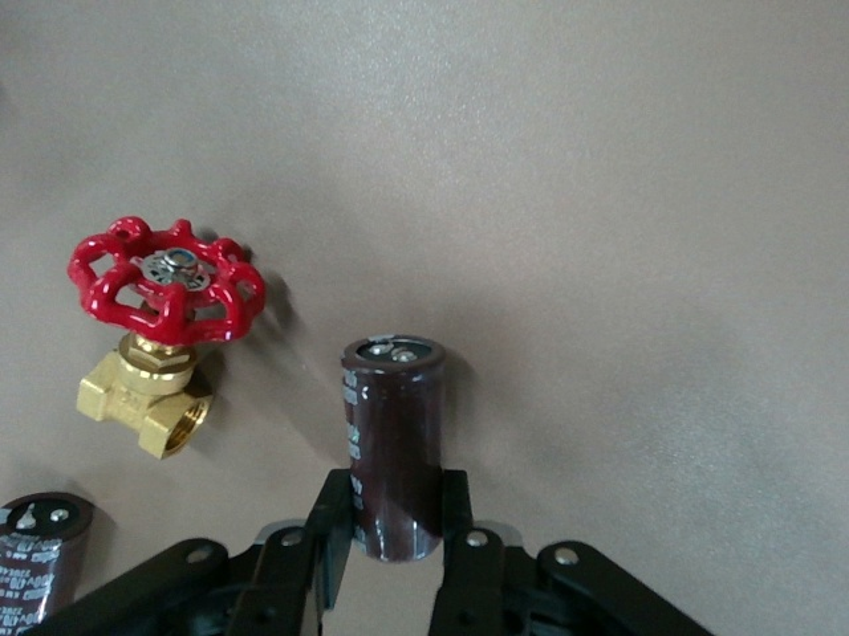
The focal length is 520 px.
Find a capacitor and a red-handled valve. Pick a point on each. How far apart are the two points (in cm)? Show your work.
Capacitor: pixel (393, 378), depth ≈ 13.5 cm
Red-handled valve: pixel (181, 274), depth ≈ 14.4 cm
Gap in the image plane ≈ 6.6 cm
Depth gap = 14.4 - 13.5 = 0.9 cm
Straight-line distance = √(gap in the image plane² + depth gap²) = √(6.6² + 0.9²) = 6.7 cm
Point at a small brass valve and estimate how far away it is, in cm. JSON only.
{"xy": [146, 384], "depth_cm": 15.8}
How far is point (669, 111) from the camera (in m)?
0.15
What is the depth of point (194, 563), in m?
0.11
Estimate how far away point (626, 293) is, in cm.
15.8
